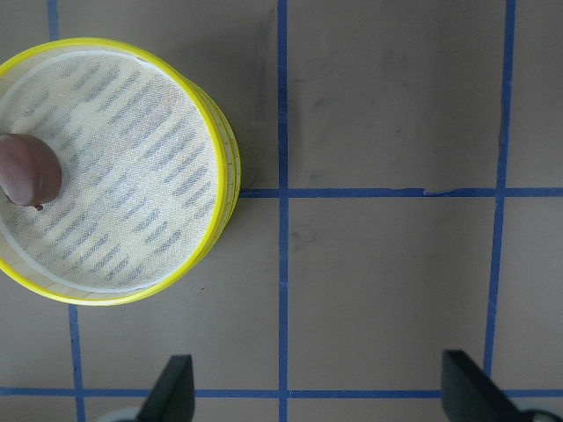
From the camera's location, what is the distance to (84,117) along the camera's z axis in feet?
1.157

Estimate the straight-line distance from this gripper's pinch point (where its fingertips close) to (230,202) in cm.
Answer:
22.6

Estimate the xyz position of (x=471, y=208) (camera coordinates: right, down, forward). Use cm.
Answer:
(20.3, 0.1, 44.7)

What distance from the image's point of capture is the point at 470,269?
457mm

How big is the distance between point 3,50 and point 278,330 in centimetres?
42.7

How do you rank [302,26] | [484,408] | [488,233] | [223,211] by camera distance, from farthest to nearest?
[488,233]
[302,26]
[223,211]
[484,408]

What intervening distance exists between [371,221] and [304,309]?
12.6 centimetres

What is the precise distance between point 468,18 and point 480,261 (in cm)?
26.1

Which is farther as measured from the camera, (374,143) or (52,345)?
(52,345)

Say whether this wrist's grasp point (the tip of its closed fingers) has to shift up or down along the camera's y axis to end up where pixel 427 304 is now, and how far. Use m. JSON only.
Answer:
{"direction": "down", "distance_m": 0.050}

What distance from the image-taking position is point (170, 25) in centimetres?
42.4

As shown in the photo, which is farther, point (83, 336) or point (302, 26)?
point (83, 336)

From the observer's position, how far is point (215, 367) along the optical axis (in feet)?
1.564

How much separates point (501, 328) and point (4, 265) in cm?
50.9

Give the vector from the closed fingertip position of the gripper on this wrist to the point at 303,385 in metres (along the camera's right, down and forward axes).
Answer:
(0.008, 0.149, 0.319)

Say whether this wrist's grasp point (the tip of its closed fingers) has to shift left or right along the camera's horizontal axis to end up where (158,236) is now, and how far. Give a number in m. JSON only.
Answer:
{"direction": "left", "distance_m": 0.126}

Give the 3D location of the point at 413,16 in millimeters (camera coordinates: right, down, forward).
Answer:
(131, -199, 420)

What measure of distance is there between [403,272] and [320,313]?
0.344ft

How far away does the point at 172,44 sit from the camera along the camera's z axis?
0.426 meters

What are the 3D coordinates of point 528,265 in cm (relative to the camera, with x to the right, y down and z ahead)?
(27.1, 6.5, 45.5)

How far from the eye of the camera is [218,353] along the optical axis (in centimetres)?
47.4

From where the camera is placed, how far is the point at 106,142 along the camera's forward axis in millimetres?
356

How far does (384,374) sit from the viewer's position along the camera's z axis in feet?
1.559

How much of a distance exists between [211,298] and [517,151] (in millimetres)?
374

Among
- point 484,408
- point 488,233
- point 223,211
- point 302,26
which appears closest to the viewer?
point 484,408

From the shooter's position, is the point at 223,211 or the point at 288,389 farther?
the point at 288,389

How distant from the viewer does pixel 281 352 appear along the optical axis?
47.3 centimetres
